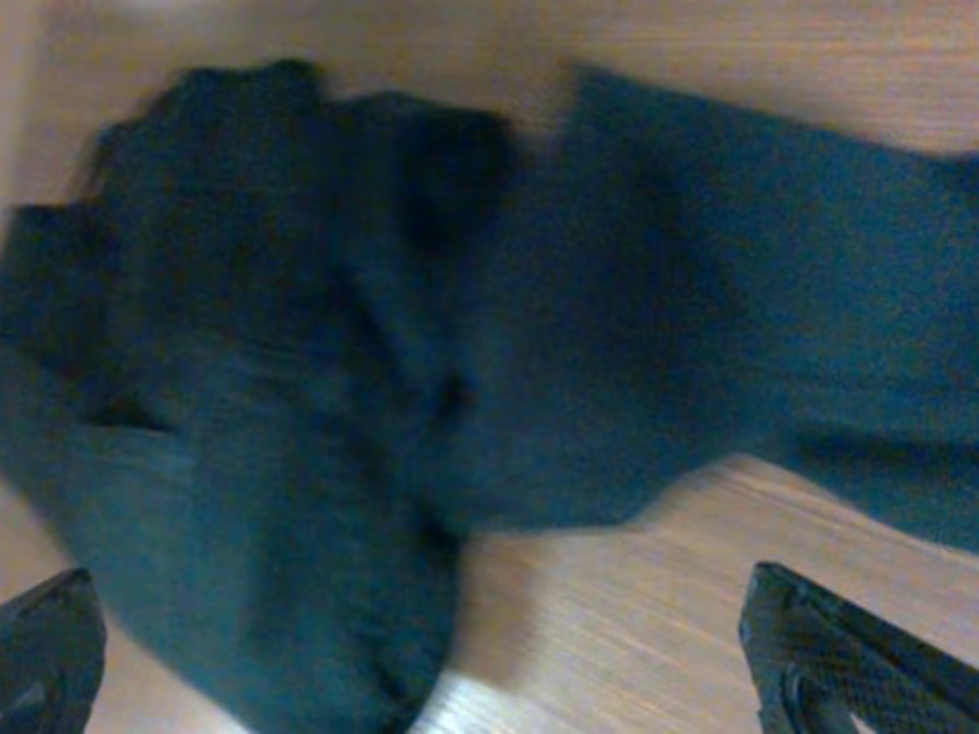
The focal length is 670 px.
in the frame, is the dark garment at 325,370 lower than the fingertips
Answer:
No
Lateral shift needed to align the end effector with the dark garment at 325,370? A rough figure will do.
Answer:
Left by 3cm
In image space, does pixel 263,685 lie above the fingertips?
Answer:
No
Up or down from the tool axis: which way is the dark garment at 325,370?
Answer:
Down
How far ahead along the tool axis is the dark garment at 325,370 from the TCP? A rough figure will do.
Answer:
12cm
